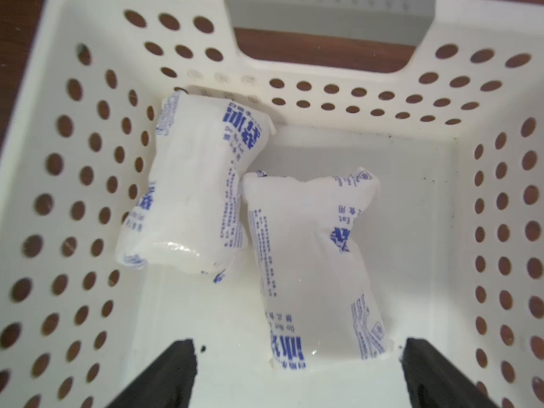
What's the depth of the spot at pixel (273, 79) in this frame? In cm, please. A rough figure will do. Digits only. 14
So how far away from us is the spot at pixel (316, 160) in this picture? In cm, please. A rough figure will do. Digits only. 18
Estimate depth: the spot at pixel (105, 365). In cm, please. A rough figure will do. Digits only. 14
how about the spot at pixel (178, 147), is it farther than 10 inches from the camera no
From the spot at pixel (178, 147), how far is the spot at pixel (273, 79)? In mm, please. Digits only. 60
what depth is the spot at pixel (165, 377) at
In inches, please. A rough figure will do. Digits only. 3
